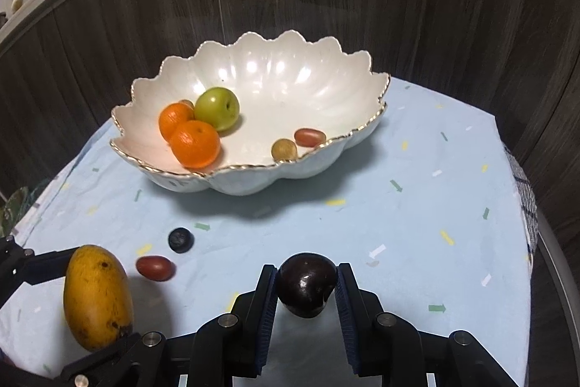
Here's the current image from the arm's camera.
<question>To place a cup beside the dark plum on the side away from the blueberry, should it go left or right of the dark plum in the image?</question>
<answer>Right.</answer>
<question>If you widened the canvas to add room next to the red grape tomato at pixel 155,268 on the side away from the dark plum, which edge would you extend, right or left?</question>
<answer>Left.</answer>
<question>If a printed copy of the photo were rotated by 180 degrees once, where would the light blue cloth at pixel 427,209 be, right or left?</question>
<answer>Left.</answer>
